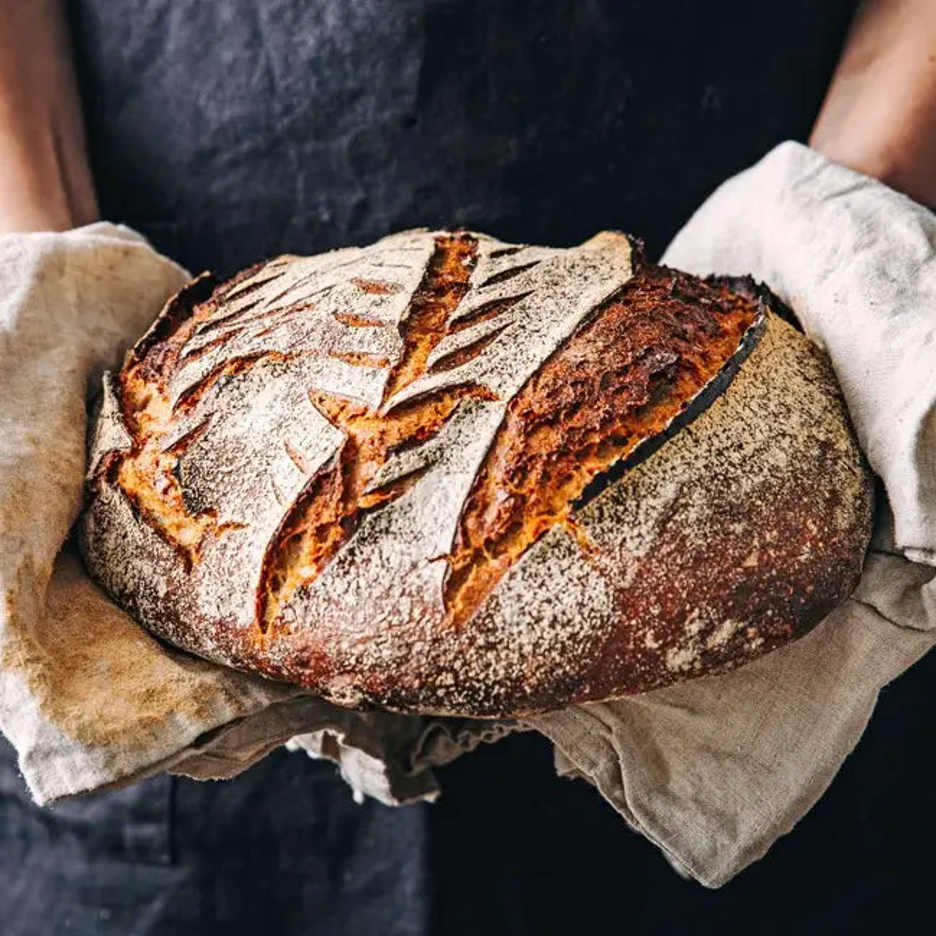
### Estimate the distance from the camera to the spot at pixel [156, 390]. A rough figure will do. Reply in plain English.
Looks like 55cm.

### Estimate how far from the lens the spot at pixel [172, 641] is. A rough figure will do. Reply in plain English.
51cm, roughly.

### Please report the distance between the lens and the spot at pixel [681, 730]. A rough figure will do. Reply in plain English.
That's 53cm.

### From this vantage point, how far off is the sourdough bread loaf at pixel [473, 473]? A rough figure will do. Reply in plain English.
About 48cm.

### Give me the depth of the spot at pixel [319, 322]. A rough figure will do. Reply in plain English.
It's roughly 53cm from the lens.

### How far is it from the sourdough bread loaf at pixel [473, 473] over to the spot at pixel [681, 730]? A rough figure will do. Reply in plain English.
Around 13cm.

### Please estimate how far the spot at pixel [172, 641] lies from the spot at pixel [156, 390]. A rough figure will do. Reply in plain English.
About 10cm apart.

